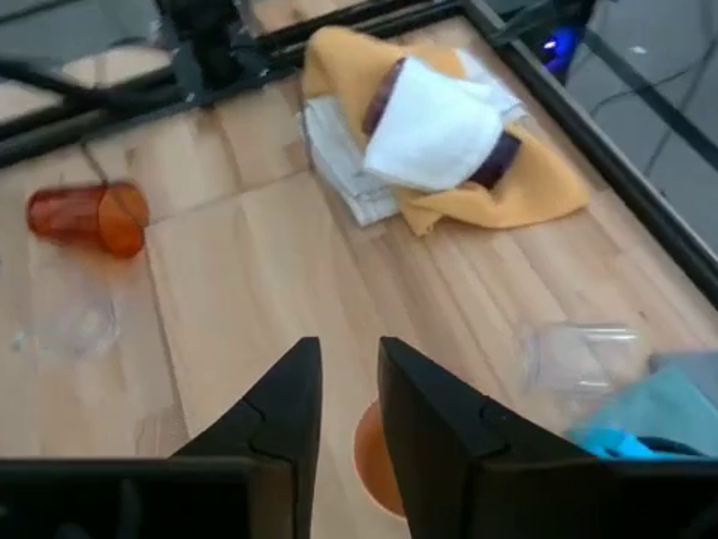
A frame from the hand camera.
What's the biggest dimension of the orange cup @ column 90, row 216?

5.5 inches.

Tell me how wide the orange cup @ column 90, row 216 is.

2.6 inches.

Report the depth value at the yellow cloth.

21.2 inches.

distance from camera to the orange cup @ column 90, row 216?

20.5 inches.

